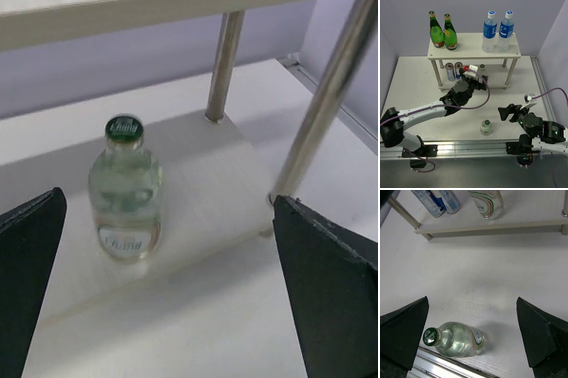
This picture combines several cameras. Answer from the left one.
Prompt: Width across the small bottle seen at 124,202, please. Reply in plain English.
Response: The small bottle seen at 124,202 is roughly 2.3 inches across.

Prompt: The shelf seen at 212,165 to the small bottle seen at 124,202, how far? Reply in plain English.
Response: The estimated distance from the small bottle seen at 124,202 to the shelf seen at 212,165 is 7.6 inches.

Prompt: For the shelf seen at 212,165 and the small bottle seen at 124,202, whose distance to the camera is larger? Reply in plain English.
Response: Between the shelf seen at 212,165 and the small bottle seen at 124,202, the greater distance from the camera belongs to the shelf.

